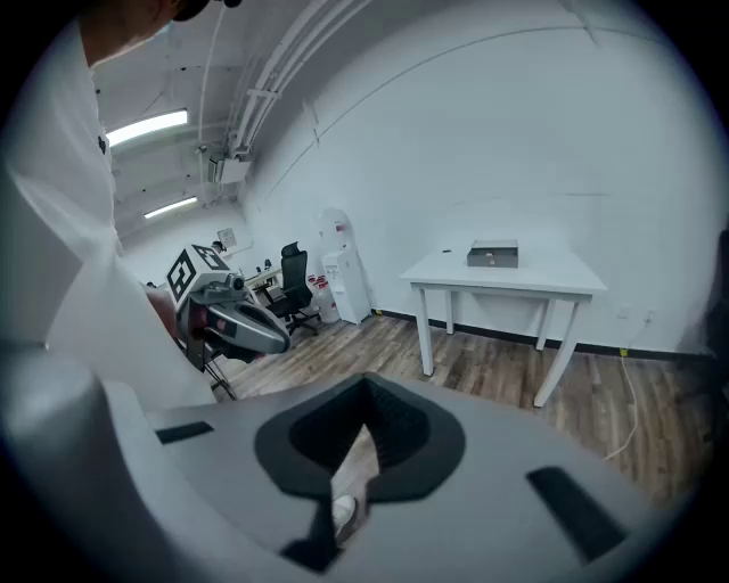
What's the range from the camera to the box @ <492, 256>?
0.647 m
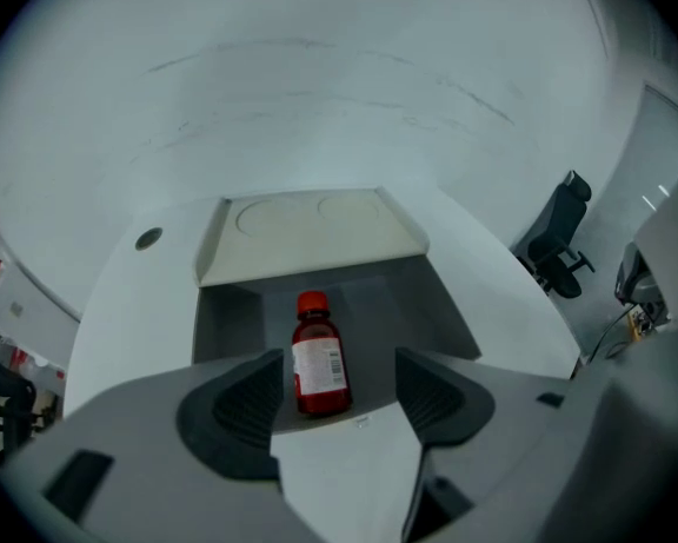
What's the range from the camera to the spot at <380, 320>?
0.197 m
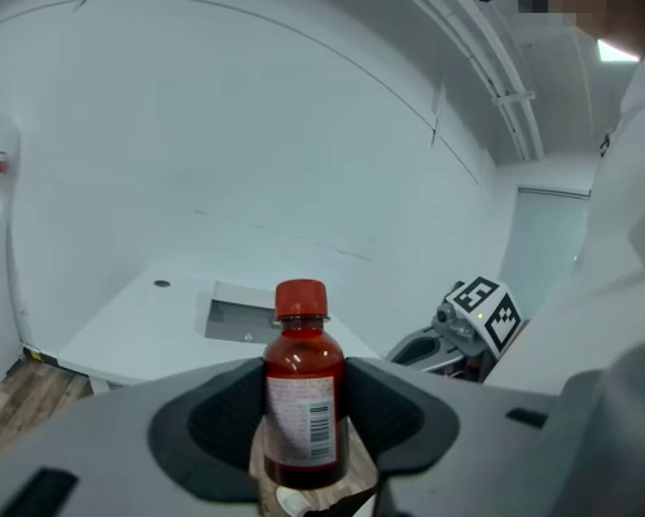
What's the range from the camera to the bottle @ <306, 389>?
0.077 m
